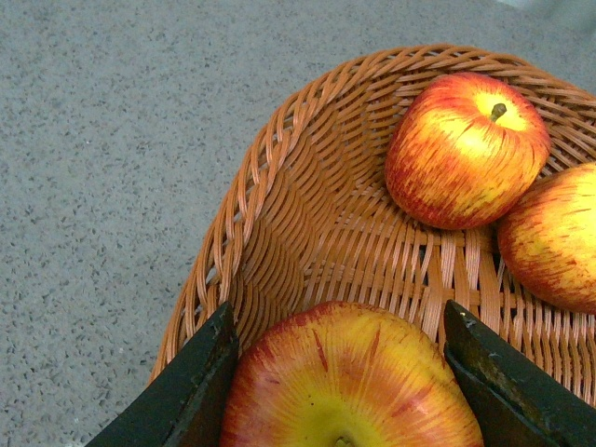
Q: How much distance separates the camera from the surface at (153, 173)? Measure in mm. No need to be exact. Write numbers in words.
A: two hundred fourteen millimetres
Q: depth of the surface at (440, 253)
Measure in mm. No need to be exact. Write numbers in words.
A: two hundred five millimetres
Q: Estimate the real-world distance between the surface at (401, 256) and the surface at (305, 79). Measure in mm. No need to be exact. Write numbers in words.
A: one hundred forty-eight millimetres
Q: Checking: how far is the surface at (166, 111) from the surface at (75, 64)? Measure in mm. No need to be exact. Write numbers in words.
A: seventy-one millimetres
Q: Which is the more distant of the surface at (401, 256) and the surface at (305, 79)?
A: the surface at (305, 79)
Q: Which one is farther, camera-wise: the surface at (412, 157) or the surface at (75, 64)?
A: the surface at (75, 64)
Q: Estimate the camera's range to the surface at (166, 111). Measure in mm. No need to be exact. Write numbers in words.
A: two hundred thirty-seven millimetres
